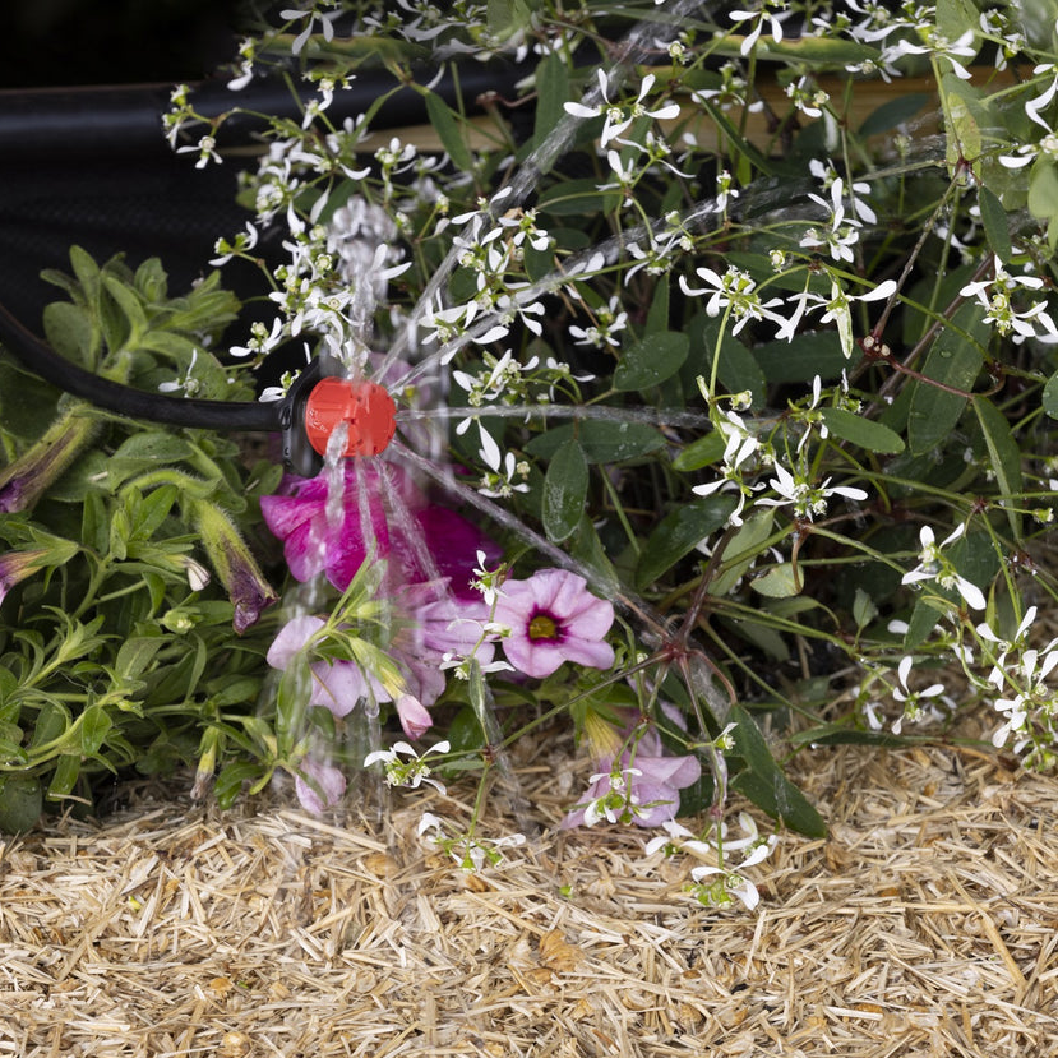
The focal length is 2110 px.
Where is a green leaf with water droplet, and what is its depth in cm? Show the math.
Location: (947, 372)
Endpoints: (916, 452), (978, 304)
Size in pixels = √((978 − 916)² + (452 − 304)²) = 160 px
Actual size ≈ 3.8 cm
Depth = focal length × actual size / size in pixels = 2110 × 3.8 / 160 = 50.1 cm
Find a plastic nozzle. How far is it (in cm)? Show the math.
Location: (351, 412)
Endpoints: (305, 406), (394, 424)
Size in pixels = √((394 − 305)² + (424 − 406)²) = 91 px
Actual size ≈ 2.1 cm
Depth = focal length × actual size / size in pixels = 2110 × 2.1 / 91 = 48.7 cm
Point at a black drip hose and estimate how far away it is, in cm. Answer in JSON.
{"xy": [36, 347], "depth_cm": 54.4}
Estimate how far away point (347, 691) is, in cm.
52.1
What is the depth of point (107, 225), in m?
0.660
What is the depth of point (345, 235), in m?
0.579
